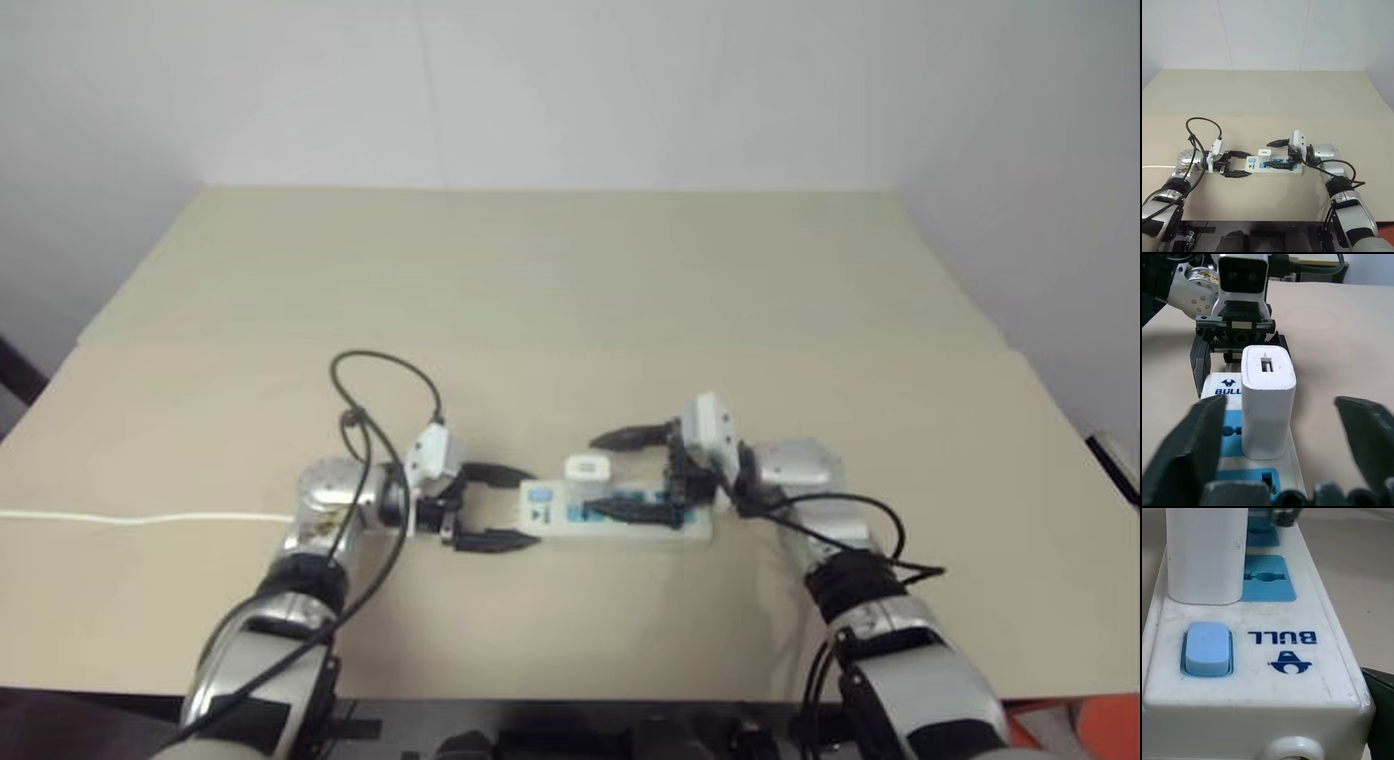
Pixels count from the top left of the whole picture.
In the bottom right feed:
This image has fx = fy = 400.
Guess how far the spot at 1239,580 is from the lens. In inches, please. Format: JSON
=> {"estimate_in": 4.6}
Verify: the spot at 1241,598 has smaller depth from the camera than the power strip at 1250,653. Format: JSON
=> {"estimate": false}
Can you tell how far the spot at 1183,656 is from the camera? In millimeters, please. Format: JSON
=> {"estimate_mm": 97}
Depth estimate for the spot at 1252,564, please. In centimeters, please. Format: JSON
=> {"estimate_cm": 13.9}
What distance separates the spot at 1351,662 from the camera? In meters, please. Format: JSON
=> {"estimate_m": 0.102}
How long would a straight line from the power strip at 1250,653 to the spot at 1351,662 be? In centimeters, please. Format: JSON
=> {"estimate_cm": 2.5}
